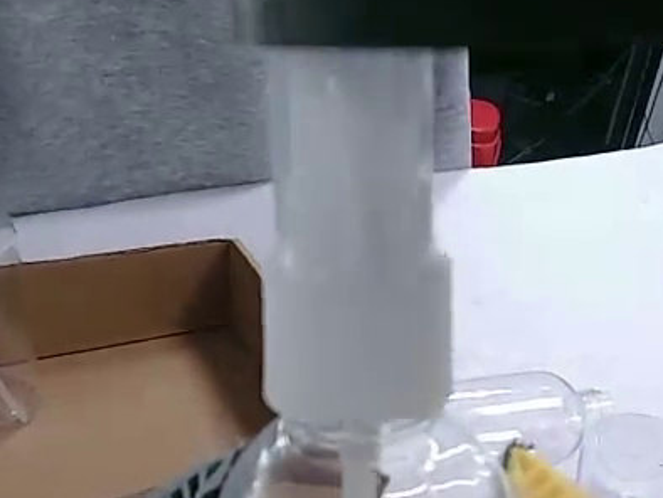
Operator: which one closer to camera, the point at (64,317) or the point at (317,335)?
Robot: point at (317,335)
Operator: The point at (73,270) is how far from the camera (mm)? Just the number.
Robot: 334
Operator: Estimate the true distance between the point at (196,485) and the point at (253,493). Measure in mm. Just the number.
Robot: 12
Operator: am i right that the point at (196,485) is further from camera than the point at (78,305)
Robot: no
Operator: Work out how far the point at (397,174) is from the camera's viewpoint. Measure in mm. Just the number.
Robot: 81
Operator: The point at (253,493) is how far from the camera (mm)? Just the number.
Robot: 95
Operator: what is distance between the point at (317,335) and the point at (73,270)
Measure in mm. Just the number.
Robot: 275
